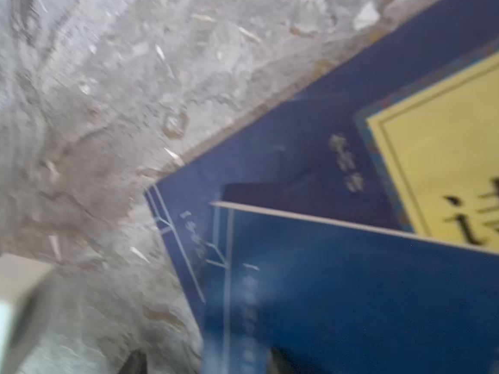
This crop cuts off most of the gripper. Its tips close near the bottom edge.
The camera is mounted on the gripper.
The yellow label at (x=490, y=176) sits 3.6 inches from the gripper's fingertips.
